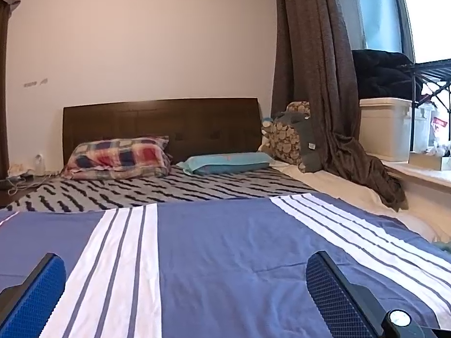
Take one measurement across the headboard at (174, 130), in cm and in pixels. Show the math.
Actual span ≈ 148.4 cm
Edge pixels: (62, 134), (260, 128)
Span in pixels = √((260 - 62)² + (134 - 128)²) = 198 px
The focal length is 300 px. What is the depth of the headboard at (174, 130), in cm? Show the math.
Distance = focal length · actual span / span in pixels = 300 · 148.4 / 198 = 224.8 cm
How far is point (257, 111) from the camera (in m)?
2.19
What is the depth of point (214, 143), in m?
2.17
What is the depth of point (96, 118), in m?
2.12
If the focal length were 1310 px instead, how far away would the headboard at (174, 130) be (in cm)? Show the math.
Distance = focal length · actual span / span in pixels = 1310 · 148.4 / 198 = 981.8 cm
